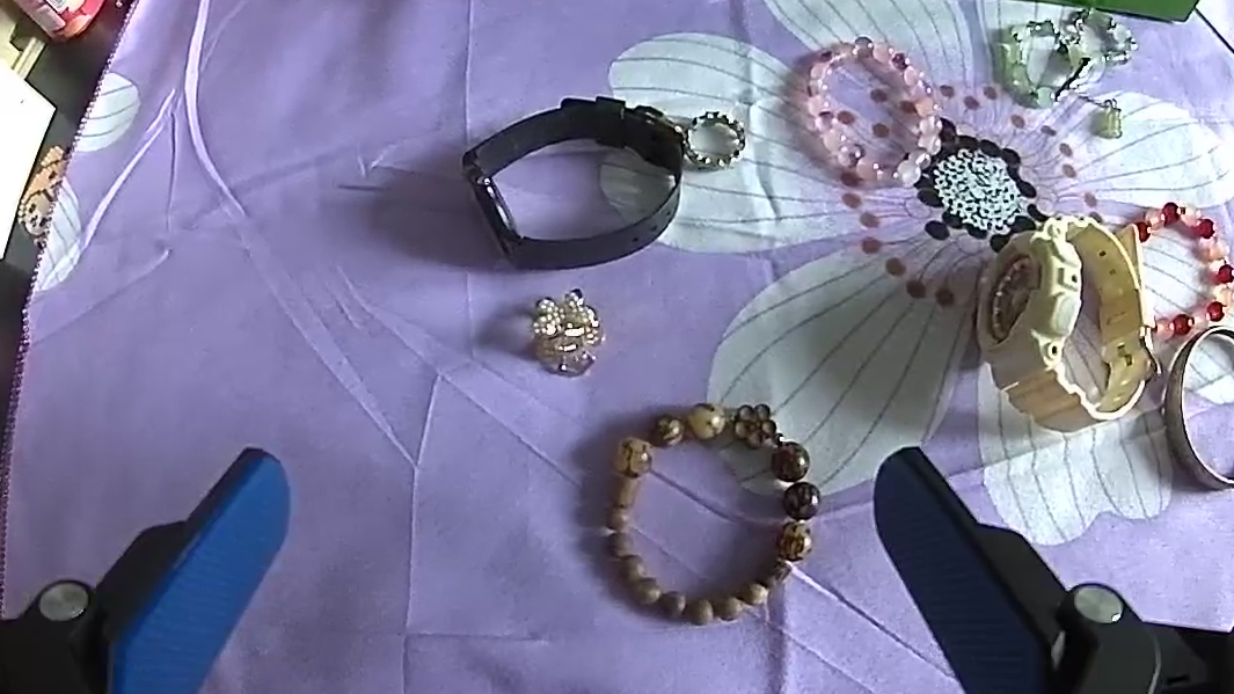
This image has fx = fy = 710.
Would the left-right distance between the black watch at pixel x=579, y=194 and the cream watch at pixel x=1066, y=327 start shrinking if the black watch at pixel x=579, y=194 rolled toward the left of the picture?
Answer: no
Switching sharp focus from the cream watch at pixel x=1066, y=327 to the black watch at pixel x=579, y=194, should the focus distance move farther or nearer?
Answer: farther
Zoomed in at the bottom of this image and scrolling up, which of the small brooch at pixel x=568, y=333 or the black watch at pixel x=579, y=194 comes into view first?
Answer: the small brooch
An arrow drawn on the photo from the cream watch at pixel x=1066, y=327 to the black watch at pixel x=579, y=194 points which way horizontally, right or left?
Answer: left
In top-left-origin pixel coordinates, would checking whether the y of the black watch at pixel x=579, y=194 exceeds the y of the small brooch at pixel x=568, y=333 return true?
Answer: no
